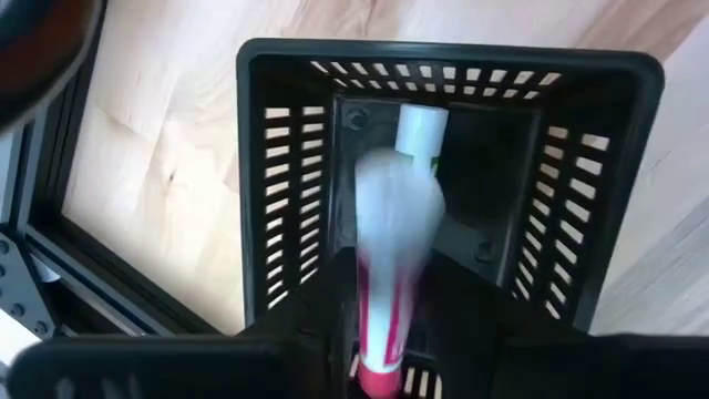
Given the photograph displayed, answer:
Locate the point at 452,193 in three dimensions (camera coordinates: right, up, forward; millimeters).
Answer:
(41, 4, 153)

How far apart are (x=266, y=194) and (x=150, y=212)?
0.387 ft

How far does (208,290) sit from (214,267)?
1.7 cm

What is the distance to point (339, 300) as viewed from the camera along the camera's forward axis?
0.07m

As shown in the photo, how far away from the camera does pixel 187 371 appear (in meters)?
0.04

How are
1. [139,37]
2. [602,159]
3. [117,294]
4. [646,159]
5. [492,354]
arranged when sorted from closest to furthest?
1. [492,354]
2. [602,159]
3. [646,159]
4. [139,37]
5. [117,294]

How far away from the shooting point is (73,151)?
212 millimetres

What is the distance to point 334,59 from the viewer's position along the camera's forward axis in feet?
0.35

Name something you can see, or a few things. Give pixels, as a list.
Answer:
- black mesh basket (444, 55)

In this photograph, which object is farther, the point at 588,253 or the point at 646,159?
the point at 646,159

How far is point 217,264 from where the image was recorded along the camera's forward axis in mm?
204

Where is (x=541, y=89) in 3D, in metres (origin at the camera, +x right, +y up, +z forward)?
(0.058, 0.036, 0.112)

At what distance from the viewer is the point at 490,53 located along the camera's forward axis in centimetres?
9.0

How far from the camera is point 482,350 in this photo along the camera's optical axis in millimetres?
66

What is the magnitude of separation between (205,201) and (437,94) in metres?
0.13

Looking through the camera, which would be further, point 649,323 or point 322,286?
point 649,323

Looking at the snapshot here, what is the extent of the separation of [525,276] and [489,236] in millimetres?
22

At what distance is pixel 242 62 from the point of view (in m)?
0.11
